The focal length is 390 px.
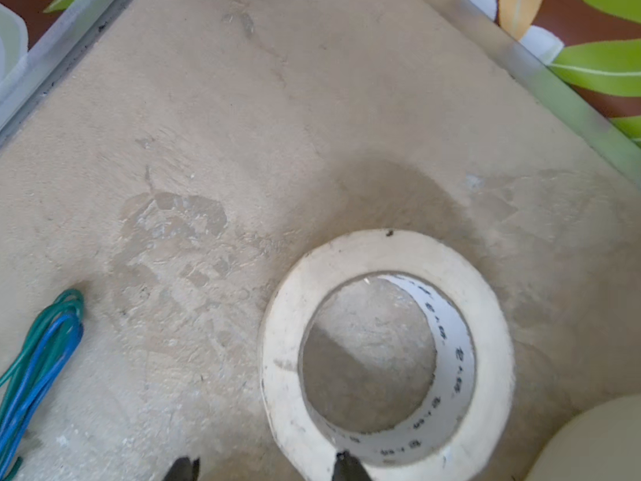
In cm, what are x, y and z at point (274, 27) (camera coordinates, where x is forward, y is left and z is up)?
(22.5, 2.8, 11.3)

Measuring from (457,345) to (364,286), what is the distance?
2.07 inches

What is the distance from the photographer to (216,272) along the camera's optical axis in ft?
0.666

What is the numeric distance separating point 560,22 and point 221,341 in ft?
0.845

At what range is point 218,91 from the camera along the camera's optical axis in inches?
8.47

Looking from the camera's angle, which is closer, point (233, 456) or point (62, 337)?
point (62, 337)

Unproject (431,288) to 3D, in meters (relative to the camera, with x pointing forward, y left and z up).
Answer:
(0.184, -0.049, -0.021)

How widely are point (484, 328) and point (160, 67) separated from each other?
0.208 metres

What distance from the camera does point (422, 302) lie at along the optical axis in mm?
211

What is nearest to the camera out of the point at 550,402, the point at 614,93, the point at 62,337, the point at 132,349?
the point at 62,337

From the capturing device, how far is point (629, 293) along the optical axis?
241 mm

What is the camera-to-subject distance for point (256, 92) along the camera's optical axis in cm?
21.9

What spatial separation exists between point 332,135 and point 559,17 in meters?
0.147

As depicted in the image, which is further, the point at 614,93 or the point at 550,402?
the point at 614,93

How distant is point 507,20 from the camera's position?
10.55 inches

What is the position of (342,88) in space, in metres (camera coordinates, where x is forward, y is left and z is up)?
(0.228, -0.011, 0.080)

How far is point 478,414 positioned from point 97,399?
0.603 ft

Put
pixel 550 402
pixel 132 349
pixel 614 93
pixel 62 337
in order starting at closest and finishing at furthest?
1. pixel 62 337
2. pixel 132 349
3. pixel 550 402
4. pixel 614 93

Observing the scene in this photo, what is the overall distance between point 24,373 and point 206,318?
0.282 feet

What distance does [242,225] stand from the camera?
20.8 cm

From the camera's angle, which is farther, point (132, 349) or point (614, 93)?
point (614, 93)

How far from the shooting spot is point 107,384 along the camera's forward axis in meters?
0.186

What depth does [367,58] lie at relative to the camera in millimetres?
233
